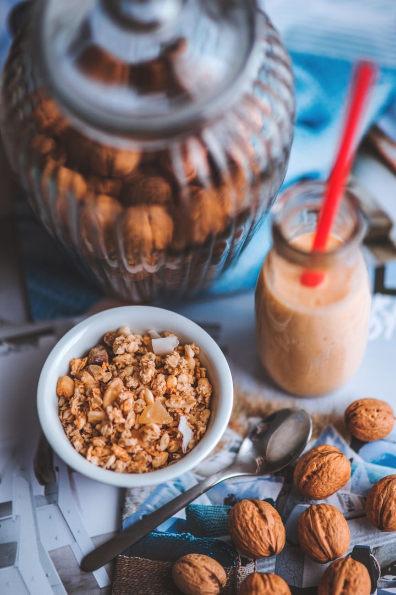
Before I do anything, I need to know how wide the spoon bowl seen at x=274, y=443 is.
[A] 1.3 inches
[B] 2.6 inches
A
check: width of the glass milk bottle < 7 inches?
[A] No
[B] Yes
B
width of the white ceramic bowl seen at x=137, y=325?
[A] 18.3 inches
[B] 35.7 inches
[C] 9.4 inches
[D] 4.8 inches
D
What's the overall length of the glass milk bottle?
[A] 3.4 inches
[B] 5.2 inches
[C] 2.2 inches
B
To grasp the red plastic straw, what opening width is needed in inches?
0.3 inches
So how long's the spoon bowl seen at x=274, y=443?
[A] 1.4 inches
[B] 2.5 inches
B
